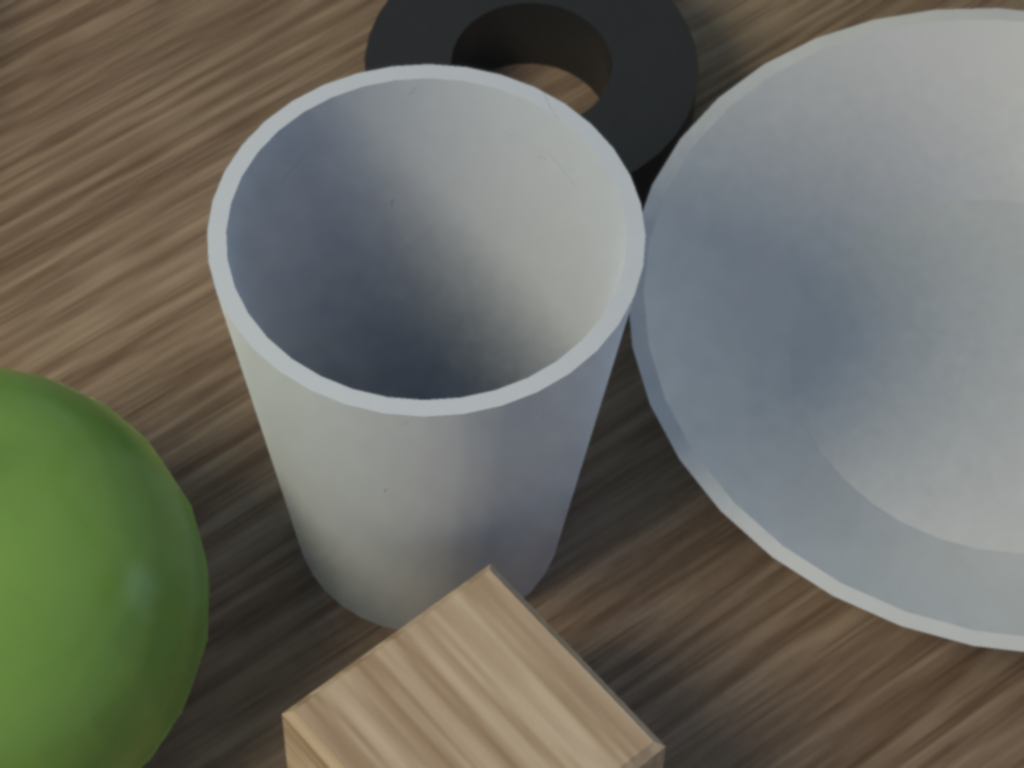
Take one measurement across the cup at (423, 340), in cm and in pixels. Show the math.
Actual size ≈ 6.7 cm
Edges: (251, 397), (641, 269)
Apparent size = √((641 - 251)² + (397 - 269)²) = 410 px
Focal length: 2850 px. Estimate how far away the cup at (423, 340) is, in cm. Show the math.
Distance = focal length × actual size / apparent size = 2850 × 6.7 / 410 = 46.6 cm
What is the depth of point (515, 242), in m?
0.498
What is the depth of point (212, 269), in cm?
45.2
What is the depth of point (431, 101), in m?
0.479
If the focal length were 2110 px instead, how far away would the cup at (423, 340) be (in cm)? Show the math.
Distance = focal length × actual size / apparent size = 2110 × 6.7 / 410 = 34.5 cm
